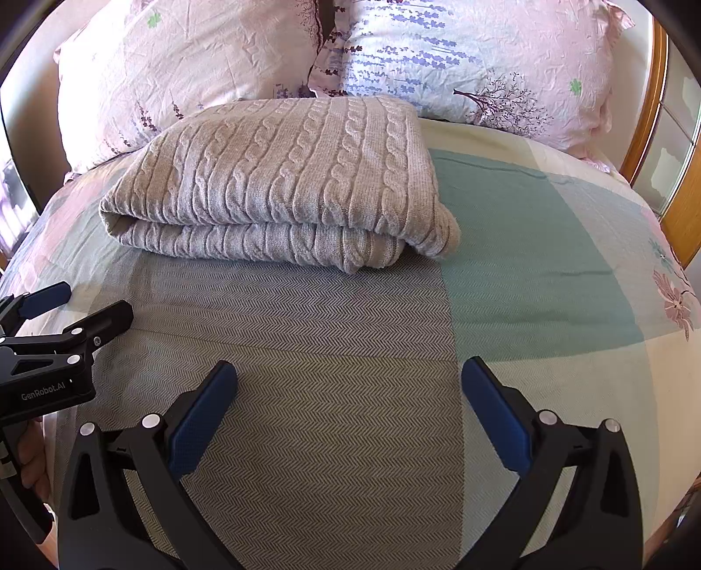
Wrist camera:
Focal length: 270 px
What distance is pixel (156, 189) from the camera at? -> 4.8 inches
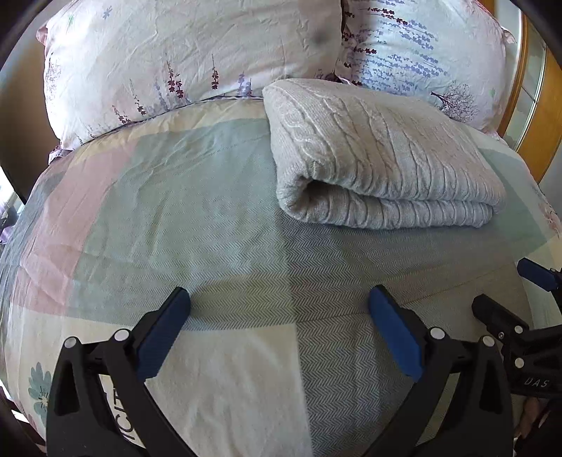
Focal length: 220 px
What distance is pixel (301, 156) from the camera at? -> 4.1 inches
